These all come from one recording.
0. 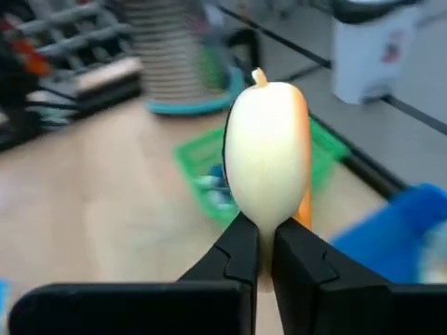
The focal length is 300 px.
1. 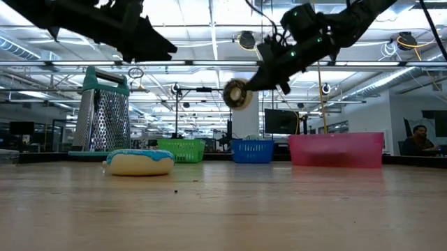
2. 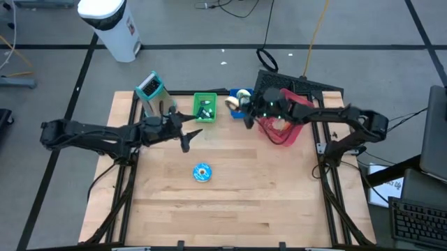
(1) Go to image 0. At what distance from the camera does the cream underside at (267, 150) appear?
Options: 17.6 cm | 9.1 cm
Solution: 9.1 cm
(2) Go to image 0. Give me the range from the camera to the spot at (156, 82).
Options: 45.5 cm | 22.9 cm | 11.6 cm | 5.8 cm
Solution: 45.5 cm
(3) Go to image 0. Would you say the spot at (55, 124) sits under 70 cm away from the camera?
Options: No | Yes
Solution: Yes
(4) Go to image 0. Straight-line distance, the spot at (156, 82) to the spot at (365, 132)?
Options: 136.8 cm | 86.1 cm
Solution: 136.8 cm
